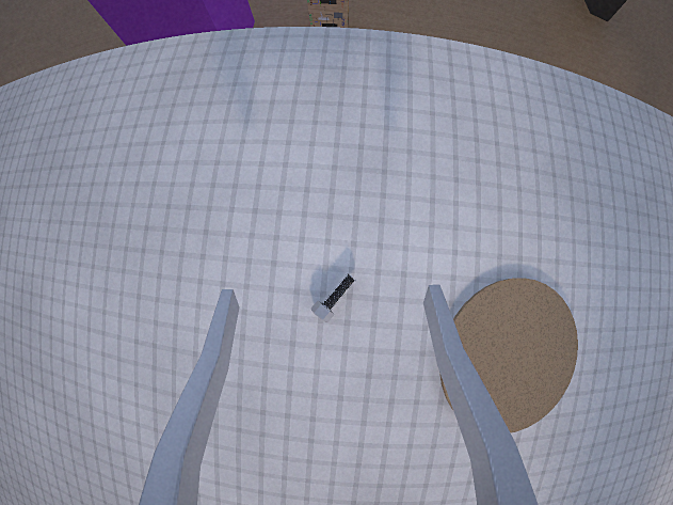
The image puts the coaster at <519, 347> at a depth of 16 centimeters.
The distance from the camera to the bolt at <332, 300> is 16 centimeters.
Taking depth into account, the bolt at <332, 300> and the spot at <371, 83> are 13 centimeters apart.
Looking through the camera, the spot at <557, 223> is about 17 centimeters away.
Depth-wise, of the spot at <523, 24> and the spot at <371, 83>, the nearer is the spot at <371, 83>.
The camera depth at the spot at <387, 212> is 17 centimeters.
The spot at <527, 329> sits 16 centimeters from the camera.
